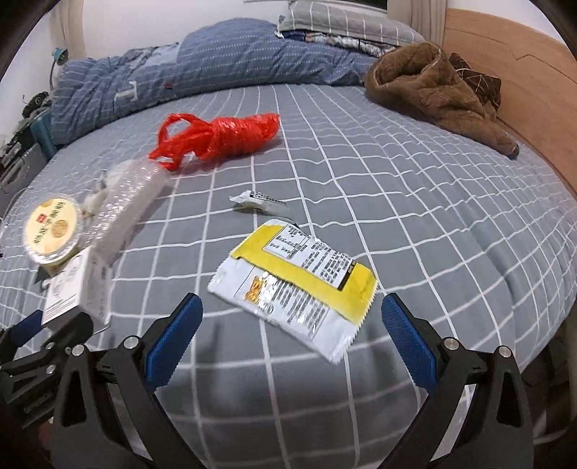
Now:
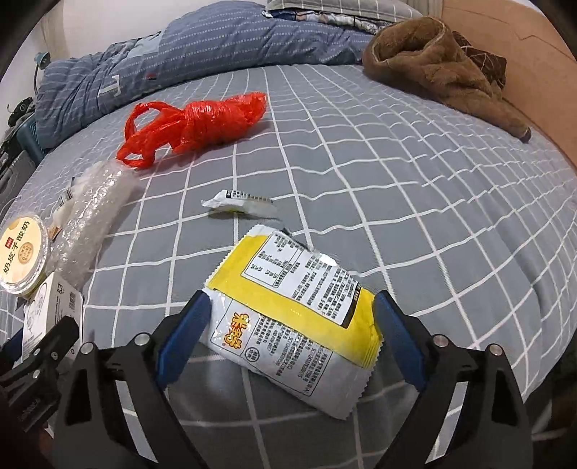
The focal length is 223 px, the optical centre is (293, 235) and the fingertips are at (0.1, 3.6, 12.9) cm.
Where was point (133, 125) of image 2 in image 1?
[166, 132]
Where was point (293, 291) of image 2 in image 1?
[302, 263]
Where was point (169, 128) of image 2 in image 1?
[198, 138]
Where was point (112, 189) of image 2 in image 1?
[148, 184]
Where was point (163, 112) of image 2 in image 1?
[193, 124]
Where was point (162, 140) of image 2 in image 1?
[189, 148]
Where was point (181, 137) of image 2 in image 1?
[208, 147]
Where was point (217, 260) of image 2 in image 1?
[240, 243]
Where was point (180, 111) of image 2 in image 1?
[208, 124]
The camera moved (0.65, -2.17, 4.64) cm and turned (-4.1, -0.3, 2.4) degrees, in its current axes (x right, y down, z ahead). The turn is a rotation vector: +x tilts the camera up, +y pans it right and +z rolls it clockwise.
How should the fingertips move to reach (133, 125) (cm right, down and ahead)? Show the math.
Match in image 1: (166, 132)
Lens distortion: too large to triangulate
Depth by eye ≈ 17.6 cm
Right of the camera ≈ -17.7 cm
Down from the camera ≈ -12.2 cm
Offset = (right, down, depth) − fingertips = (-17.7, -12.2, 17.6) − (0.1, 3.6, 12.9) = (-17.8, -15.8, 4.7) cm
Would the fingertips close on that exact spot? no
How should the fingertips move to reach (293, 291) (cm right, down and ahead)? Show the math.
Match in image 1: (302, 263)
Lens distortion: small
With the camera's turn undone = (302, 263) rotated by (4.1, 0.3, -2.4) degrees = (304, 246)
Shift in y = 246 − 291 = -45 px
Pixels from centre = 246 − 235 = 11 px
Depth = (focal length × move down − pixels from centre × move ahead) / shift = (223 × (-2.17) − 11 × 4.64) / (-45) = (-483.91 − 51.04) / (-45) = -534.95 / (-45) = 11.9 cm
Right of the camera = (x − centre x) × depth / focal length = (293 − 293) × 11.9 / 223 = 0.0 cm
Down from the camera = (y − centre y) × depth / focal length = (291 − 235) × 11.9 / 223 = 3.0 cm
Offset = (right, down, depth) − fingertips = (0.0, 3.0, 11.9) − (0.1, 3.6, 12.9) = (-0.1, -0.6, -1.0) cm
Would the fingertips close on that exact spot? yes
